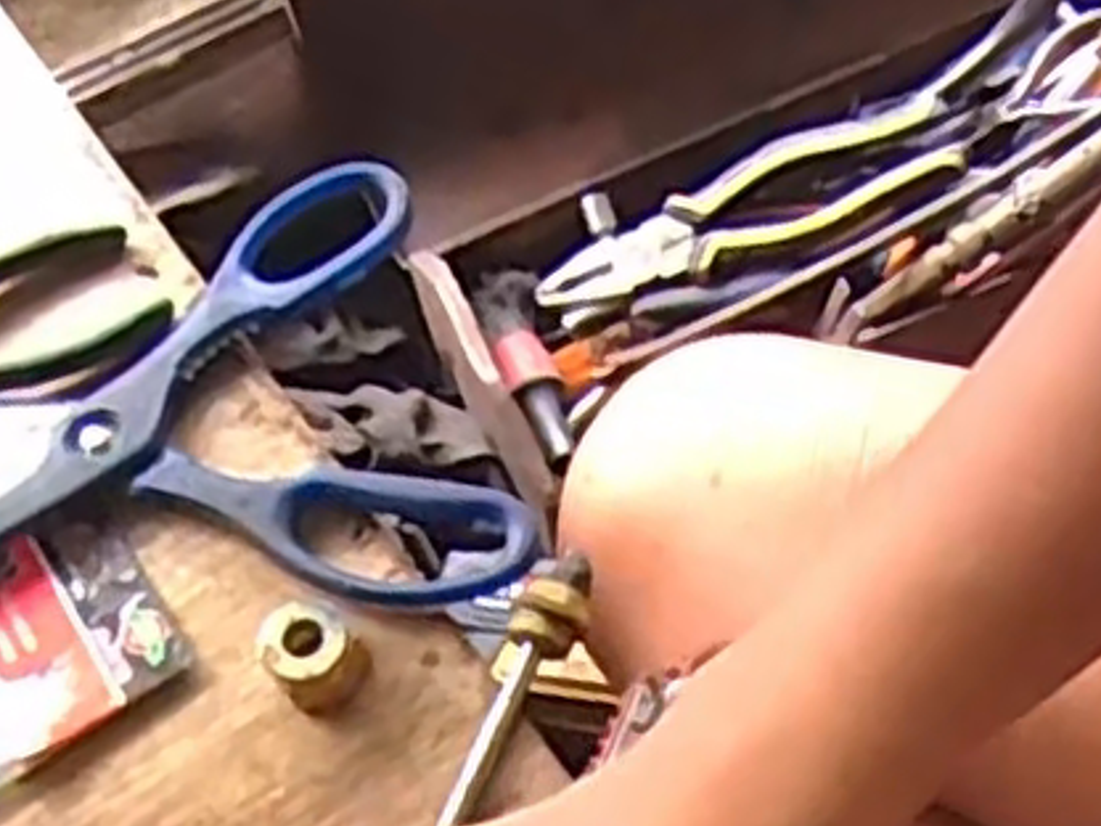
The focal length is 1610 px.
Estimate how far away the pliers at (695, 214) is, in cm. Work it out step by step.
Edge pixels: (553, 310), (931, 89)
Real size across the view ≈ 19.9 cm
Size in pixels = √((931 − 553)² + (310 − 89)²) = 438 px
Distance from the camera = focal length × real size ÷ size in pixels = 1610 × 19.9 ÷ 438 = 73.1 cm
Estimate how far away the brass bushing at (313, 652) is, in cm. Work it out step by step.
Edge pixels: (269, 614), (353, 698)
Real size across the view ≈ 3.0 cm
Size in pixels = √((353 − 269)² + (698 − 614)²) = 119 px
Distance from the camera = focal length × real size ÷ size in pixels = 1610 × 3.0 ÷ 119 = 40.6 cm
